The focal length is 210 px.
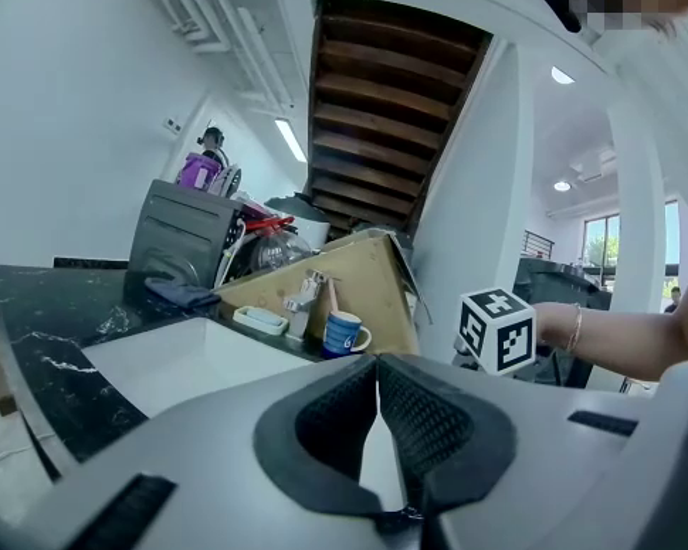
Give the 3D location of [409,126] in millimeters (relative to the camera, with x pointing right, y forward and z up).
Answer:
(538, 1538, 1287)

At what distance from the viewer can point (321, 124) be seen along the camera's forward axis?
174.9cm

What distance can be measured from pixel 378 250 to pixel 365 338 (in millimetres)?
212

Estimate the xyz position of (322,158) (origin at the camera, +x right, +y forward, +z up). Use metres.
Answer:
(-0.252, 2.083, 1.233)

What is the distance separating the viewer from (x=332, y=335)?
1.529 feet

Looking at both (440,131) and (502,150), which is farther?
(440,131)

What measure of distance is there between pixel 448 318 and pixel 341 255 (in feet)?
2.644

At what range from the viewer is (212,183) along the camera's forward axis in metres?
0.881

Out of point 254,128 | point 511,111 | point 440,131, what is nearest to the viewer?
point 511,111

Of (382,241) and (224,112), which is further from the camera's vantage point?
(224,112)

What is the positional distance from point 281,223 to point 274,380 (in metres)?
0.838

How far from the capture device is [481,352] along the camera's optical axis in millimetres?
205

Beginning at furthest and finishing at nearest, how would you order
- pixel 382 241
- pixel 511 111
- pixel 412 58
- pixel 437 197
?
pixel 437 197, pixel 412 58, pixel 511 111, pixel 382 241

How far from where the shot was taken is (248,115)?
2417mm

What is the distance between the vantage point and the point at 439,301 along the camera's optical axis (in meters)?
1.251

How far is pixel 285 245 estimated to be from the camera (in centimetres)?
80.5

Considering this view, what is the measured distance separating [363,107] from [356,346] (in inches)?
75.89

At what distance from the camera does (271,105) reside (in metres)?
2.178

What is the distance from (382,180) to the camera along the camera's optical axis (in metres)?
2.050

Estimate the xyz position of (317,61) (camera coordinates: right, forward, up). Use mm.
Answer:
(-273, 1216, 1644)

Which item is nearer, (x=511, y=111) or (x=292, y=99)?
(x=511, y=111)

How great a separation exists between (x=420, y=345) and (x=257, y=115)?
3.490m

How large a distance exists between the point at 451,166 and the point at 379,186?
2.546ft
